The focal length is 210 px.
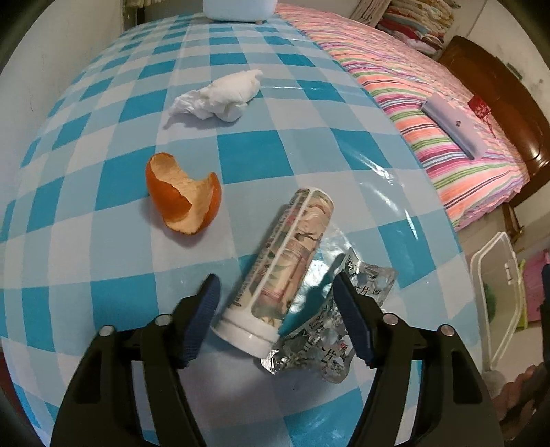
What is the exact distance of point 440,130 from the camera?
27.2 cm

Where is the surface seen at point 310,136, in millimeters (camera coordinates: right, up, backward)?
(33, 86, -189)

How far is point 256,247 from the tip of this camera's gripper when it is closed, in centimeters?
2.5

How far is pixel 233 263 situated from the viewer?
0.427 feet

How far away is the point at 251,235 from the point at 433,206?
0.198m

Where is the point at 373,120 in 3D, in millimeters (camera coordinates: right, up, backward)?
(125, 135, -227)

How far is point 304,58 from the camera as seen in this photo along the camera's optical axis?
28.1cm

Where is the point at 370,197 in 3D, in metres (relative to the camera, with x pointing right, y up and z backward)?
(0.083, 0.025, -0.171)

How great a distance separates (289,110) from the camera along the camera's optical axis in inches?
7.94

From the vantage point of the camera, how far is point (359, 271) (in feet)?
0.459

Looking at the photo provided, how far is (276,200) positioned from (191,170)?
7.1 centimetres

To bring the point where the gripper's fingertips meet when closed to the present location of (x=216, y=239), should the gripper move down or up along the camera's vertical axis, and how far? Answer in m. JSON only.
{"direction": "up", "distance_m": 0.026}

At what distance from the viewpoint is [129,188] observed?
137 millimetres

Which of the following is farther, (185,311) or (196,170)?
(196,170)

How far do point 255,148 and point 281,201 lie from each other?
0.182 feet

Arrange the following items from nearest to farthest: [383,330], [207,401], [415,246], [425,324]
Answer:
[383,330] → [207,401] → [425,324] → [415,246]

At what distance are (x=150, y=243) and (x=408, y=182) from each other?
0.802 feet

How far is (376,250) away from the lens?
0.151 metres

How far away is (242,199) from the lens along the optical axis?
14.9 centimetres

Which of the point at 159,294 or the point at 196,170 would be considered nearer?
the point at 159,294

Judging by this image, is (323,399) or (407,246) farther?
(407,246)

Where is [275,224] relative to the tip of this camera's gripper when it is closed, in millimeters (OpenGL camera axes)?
(0, 36, -15)

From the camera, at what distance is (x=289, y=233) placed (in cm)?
12.2

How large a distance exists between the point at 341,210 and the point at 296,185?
0.040m

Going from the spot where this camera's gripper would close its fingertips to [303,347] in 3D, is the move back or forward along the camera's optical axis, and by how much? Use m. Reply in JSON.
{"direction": "back", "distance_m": 0.020}

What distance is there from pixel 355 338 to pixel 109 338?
98mm

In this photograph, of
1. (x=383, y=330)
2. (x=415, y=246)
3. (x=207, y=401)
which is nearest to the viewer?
(x=383, y=330)
